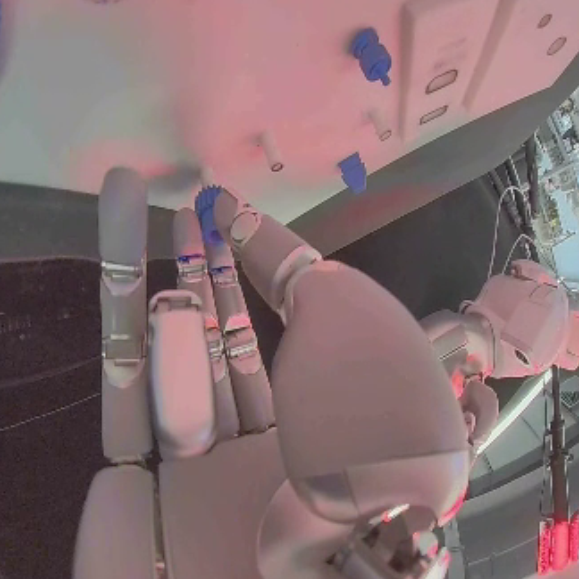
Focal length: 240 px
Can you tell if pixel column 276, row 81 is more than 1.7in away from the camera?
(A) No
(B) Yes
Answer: B
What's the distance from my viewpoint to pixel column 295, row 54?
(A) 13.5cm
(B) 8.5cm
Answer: B
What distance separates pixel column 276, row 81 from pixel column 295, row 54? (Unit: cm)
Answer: 1.4cm
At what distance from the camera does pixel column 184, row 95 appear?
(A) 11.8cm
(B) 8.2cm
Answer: B
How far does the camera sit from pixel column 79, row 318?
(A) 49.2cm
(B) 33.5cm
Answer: A
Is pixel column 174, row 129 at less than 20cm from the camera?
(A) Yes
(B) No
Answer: A
